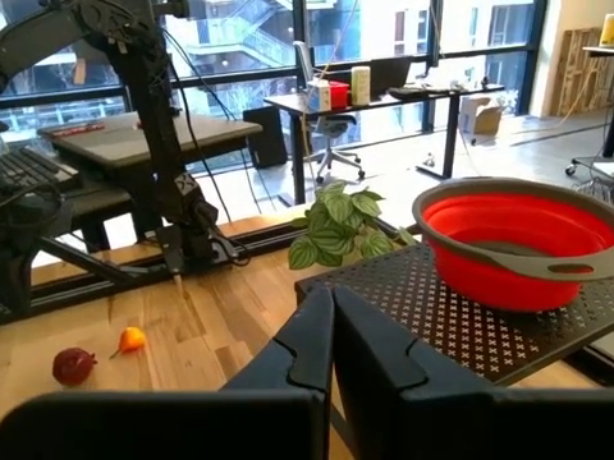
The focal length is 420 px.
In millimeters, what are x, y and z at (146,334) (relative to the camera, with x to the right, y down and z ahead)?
(-243, 157, 617)

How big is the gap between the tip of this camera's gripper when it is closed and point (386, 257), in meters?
0.418

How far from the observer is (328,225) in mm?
697

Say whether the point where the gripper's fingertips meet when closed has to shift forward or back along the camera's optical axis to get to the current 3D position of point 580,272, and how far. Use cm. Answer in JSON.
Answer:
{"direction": "forward", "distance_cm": 22.0}

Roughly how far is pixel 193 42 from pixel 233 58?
35.5 cm

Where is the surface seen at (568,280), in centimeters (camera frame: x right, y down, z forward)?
(20.1, 3.9, 32.1)

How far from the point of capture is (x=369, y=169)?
402.7cm

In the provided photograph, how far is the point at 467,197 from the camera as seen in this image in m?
0.507

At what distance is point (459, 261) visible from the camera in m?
0.391

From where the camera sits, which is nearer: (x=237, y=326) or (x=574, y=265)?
(x=574, y=265)

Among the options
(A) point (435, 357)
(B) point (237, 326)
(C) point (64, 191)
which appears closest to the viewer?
(A) point (435, 357)

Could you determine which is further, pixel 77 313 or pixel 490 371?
pixel 77 313

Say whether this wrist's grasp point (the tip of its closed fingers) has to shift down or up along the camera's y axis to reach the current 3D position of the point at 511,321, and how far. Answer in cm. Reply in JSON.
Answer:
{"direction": "down", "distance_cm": 6.9}

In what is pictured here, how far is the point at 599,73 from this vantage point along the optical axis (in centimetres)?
481.5

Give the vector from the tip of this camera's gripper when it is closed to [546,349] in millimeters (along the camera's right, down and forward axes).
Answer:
(200, 85, 253)

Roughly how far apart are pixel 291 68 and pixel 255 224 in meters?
3.254

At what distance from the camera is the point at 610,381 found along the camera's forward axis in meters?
0.490

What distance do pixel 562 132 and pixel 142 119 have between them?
517.5cm

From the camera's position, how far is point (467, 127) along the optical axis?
4.953 meters

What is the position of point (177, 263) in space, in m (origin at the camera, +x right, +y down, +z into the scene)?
(-0.239, 0.062, 0.756)

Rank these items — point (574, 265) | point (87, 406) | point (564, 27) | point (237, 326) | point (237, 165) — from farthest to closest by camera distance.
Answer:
point (564, 27), point (237, 165), point (237, 326), point (574, 265), point (87, 406)

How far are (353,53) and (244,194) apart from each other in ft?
6.069

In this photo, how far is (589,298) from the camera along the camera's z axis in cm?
42.5

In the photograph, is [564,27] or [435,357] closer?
[435,357]

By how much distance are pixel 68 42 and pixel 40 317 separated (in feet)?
1.443

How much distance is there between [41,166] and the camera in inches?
43.00

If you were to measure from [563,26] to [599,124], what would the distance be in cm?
119.4
